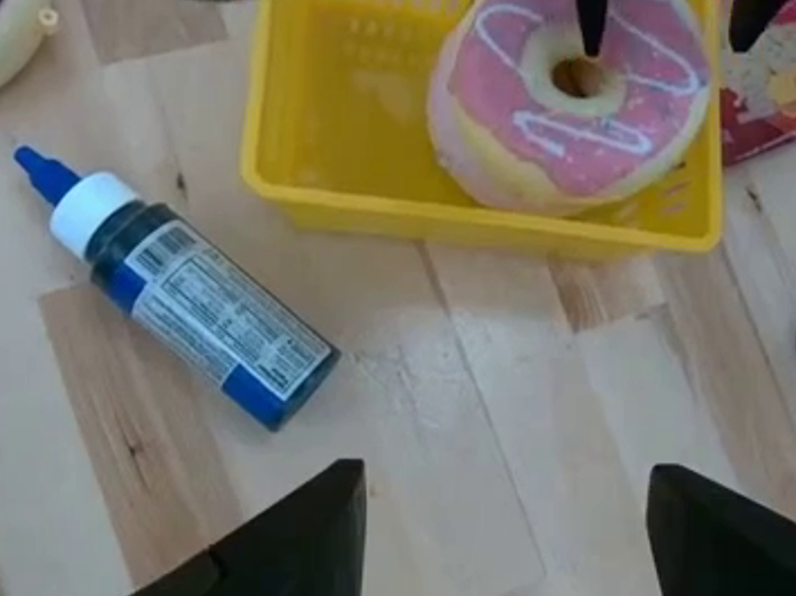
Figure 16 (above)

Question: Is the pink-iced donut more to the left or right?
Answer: right

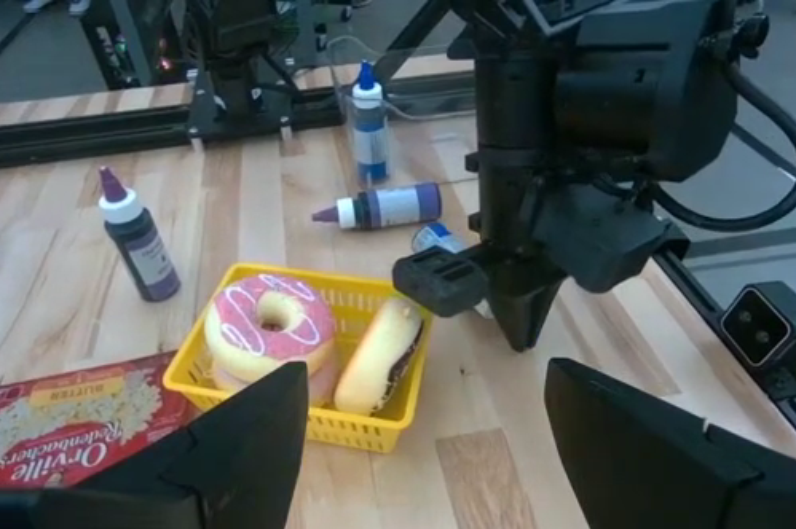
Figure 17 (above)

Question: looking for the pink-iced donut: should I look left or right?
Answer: left

